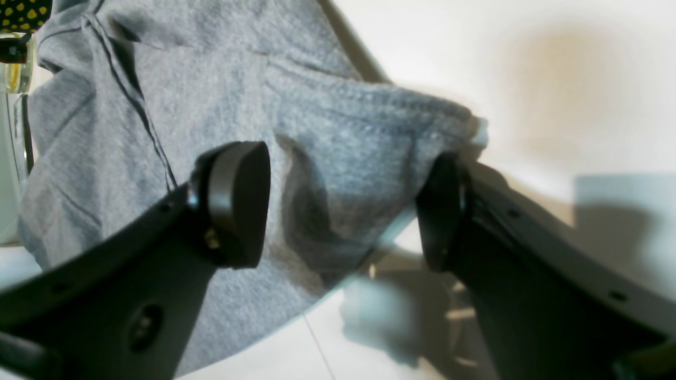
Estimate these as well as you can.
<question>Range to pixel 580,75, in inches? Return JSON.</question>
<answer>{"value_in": 3.3}</answer>
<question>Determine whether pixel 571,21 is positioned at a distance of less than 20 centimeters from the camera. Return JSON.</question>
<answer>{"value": true}</answer>
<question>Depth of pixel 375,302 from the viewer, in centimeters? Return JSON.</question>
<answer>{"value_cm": 13.3}</answer>
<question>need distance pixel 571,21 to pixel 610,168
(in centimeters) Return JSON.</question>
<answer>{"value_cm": 4.5}</answer>
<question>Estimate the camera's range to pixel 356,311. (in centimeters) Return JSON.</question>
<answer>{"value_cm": 13.8}</answer>
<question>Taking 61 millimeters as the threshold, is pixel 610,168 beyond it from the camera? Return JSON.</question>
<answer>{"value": true}</answer>
